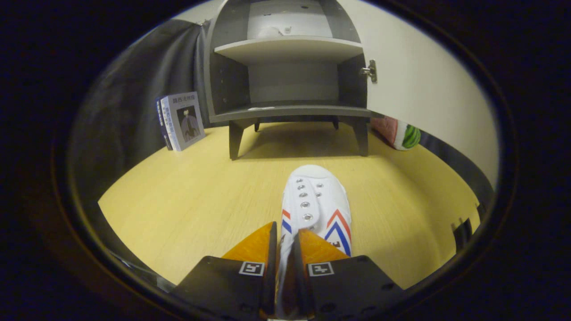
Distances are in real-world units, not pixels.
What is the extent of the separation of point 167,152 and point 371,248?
0.689 metres

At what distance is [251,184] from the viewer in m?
0.254

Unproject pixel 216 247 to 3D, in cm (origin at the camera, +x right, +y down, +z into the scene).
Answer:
(-9.1, 11.6, 13.9)

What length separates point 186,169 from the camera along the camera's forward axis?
31.3 centimetres

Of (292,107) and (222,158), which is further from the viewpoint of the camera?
(222,158)

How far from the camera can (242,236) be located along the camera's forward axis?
0.159 m

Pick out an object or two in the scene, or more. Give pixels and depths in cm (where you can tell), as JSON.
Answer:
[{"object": "dark cloth wall", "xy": [134, 88]}, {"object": "blue-and-white book", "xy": [180, 120], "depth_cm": 40.5}, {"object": "yellow wood-grain floor", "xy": [187, 196], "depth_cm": 22.1}]

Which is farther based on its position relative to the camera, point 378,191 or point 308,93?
point 308,93

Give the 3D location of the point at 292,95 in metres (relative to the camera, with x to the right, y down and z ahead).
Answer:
(0.012, -0.301, 0.484)

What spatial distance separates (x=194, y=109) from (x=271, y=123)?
1.151ft

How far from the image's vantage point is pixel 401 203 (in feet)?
0.609

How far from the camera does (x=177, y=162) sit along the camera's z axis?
0.354m

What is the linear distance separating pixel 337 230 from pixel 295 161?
0.694ft

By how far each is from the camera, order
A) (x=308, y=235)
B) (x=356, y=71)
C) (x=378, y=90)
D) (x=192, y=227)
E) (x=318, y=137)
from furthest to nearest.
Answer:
1. (x=318, y=137)
2. (x=356, y=71)
3. (x=378, y=90)
4. (x=192, y=227)
5. (x=308, y=235)

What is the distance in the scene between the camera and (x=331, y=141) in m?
0.420

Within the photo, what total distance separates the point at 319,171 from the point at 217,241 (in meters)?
0.181

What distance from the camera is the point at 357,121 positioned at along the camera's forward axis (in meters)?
0.303

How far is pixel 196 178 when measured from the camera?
0.274 meters
